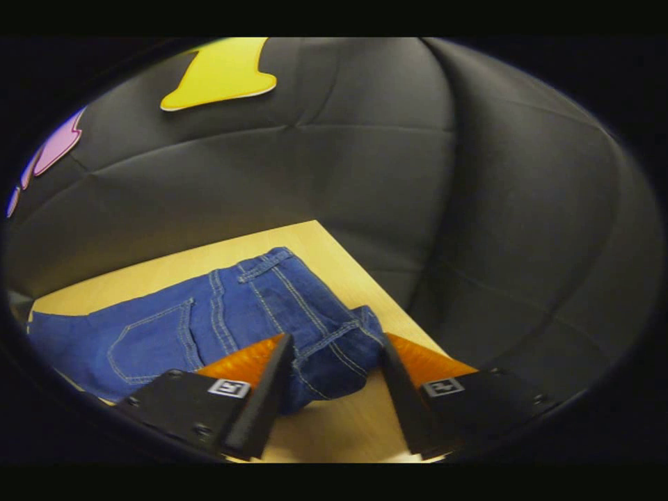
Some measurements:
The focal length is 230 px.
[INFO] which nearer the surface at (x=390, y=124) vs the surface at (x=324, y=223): the surface at (x=390, y=124)
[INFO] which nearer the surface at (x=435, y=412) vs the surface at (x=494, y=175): the surface at (x=435, y=412)
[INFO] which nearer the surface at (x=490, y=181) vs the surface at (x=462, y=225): the surface at (x=490, y=181)
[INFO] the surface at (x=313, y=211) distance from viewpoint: 0.388 meters
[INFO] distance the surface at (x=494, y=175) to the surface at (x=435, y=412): 0.396 meters
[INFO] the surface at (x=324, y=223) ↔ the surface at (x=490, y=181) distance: 0.322 meters
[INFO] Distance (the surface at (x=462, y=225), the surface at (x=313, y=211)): 0.288 meters
